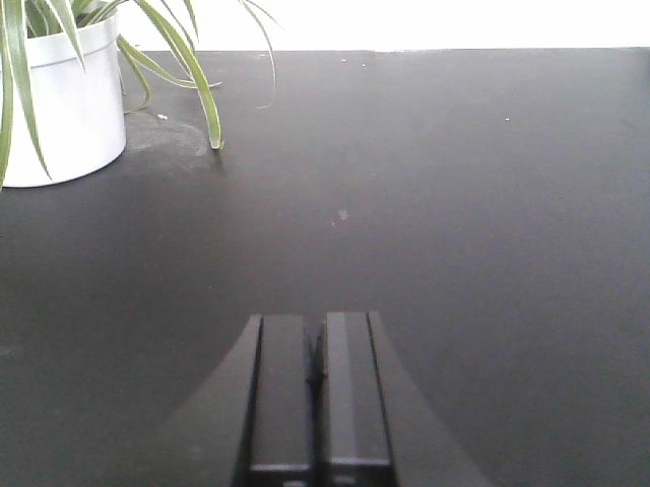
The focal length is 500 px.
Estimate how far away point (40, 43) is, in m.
0.381
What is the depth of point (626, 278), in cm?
33.7
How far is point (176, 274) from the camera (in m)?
0.348
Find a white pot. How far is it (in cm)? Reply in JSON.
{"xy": [77, 103], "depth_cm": 42.9}
